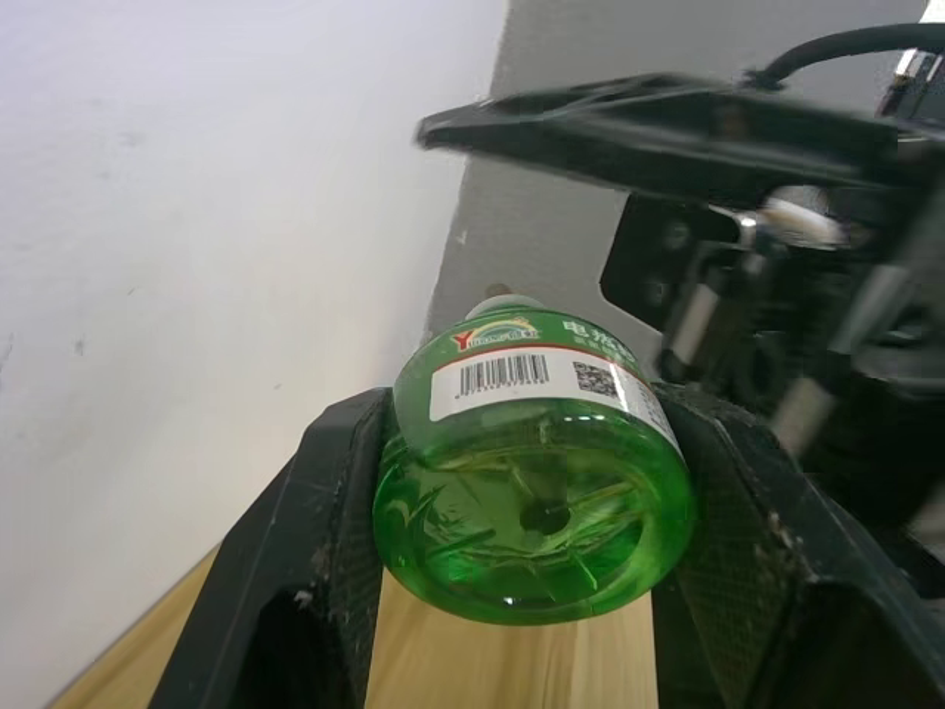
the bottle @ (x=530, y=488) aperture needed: 41 millimetres
